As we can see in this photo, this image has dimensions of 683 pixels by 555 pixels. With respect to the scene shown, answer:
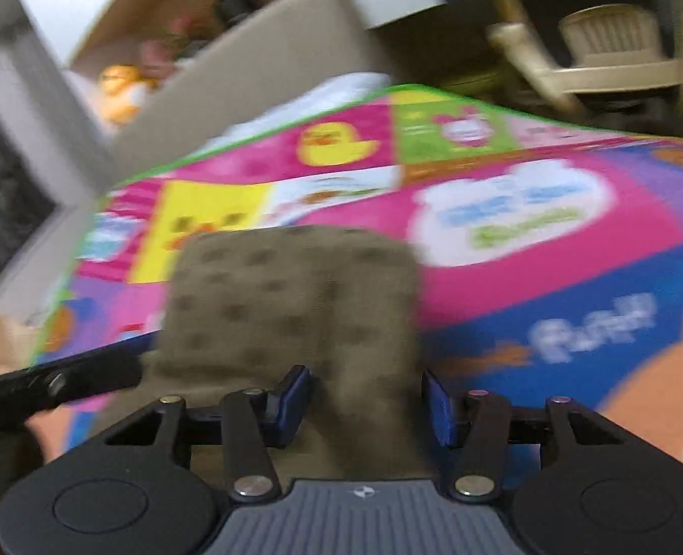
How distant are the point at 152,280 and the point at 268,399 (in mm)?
437

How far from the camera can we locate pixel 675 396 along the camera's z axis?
0.350 ft

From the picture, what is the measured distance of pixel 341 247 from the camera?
165 mm

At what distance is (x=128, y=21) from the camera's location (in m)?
1.376

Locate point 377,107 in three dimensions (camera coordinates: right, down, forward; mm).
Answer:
(63, -316, 647)

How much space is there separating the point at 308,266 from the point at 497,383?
4.07 inches

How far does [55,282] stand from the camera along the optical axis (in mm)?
1979

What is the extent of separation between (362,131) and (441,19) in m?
0.794

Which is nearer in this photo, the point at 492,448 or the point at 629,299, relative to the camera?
the point at 492,448

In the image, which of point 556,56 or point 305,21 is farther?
point 305,21

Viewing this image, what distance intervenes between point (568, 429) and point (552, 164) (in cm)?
25.8

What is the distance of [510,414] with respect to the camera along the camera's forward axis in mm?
79

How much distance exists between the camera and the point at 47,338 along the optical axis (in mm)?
386

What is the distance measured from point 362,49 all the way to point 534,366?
109.1cm

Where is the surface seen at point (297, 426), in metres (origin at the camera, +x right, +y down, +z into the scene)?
(-0.014, 0.045, 0.107)

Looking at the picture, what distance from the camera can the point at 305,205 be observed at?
419mm

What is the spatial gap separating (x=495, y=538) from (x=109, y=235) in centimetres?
60.4

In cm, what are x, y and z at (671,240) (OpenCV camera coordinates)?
(18.9, -2.3, 15.5)

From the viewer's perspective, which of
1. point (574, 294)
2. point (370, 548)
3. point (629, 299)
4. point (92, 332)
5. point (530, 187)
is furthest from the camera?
point (92, 332)

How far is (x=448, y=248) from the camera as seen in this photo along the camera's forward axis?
240 millimetres

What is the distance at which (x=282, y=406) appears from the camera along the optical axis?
9.9 cm

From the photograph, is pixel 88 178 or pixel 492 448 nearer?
pixel 492 448

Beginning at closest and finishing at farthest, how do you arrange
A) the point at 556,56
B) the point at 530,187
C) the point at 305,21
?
the point at 530,187
the point at 556,56
the point at 305,21
